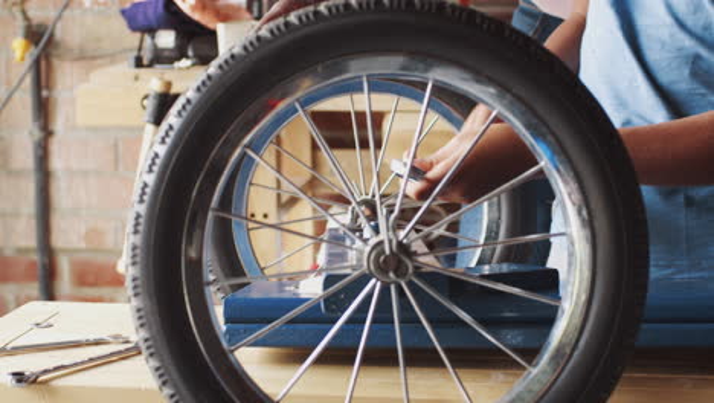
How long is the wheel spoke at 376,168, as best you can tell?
about 4.9 inches
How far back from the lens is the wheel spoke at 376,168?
about 35.3 inches
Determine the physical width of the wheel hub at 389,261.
about 1.3 inches
